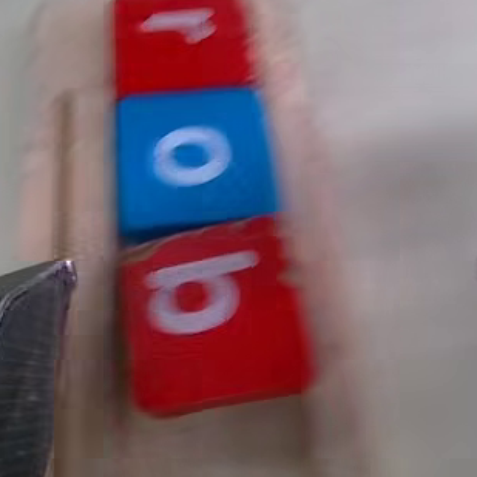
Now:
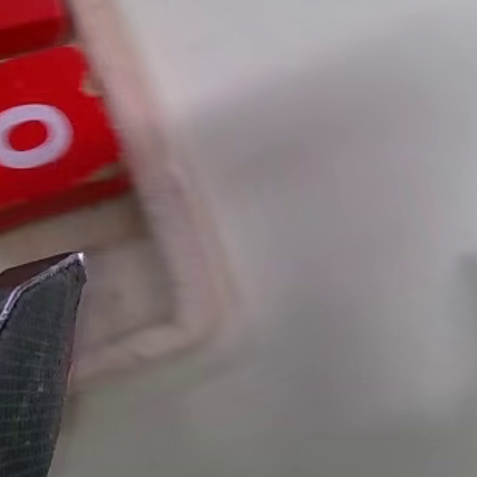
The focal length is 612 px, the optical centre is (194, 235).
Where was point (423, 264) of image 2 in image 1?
out of view
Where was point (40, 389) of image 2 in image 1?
on the gripper
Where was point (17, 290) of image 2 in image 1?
on the gripper
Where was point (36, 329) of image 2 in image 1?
on the gripper
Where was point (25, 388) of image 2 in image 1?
on the gripper
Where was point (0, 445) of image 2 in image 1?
on the gripper
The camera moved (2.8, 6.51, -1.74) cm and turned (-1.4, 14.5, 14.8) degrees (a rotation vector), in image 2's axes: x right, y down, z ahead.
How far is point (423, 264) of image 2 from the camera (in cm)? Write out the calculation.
Match in image 1: out of view, so can't triangulate
Depth by eye ≈ 11.8 cm
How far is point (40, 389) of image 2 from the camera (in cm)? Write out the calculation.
Match in image 1: it moves with the camera, so can't triangulate
Depth by eye ≈ 7.9 cm
